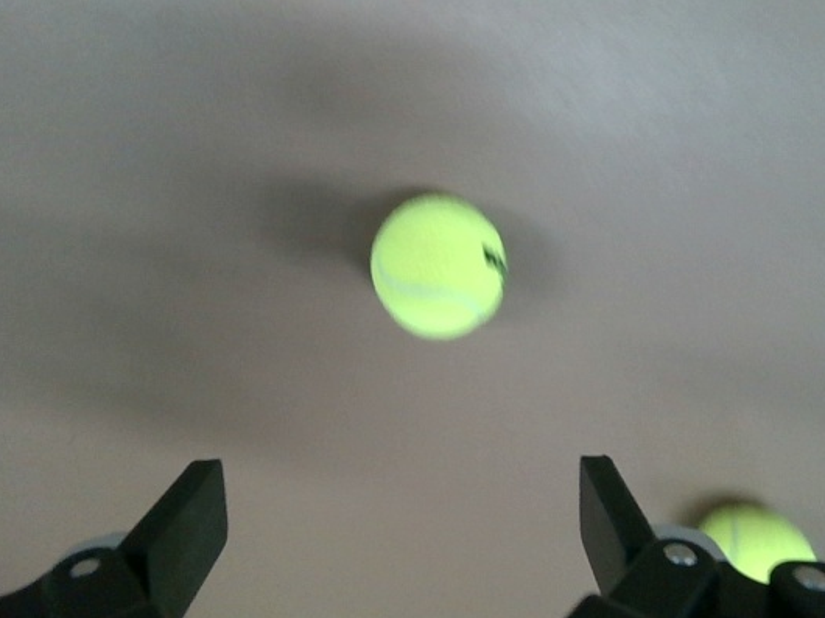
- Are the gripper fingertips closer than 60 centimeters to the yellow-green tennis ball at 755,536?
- Yes
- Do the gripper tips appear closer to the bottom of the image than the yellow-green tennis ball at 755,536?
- No
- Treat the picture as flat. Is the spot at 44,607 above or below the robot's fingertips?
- Below
